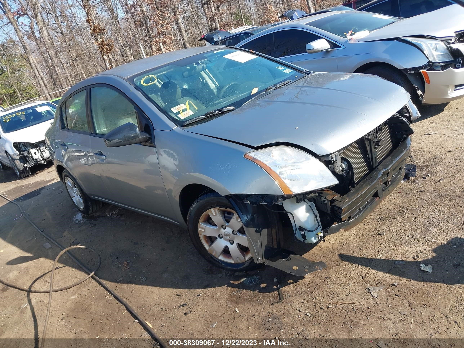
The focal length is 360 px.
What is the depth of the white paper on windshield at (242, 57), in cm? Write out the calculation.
Opposite edges: (223, 56), (257, 56)
True size ≈ 39.6 cm
Apparent size = 257 − 223 = 34 px
Distance from the camera = focal length × true size / apparent size = 360 × 39.6 / 34 = 419.3 cm
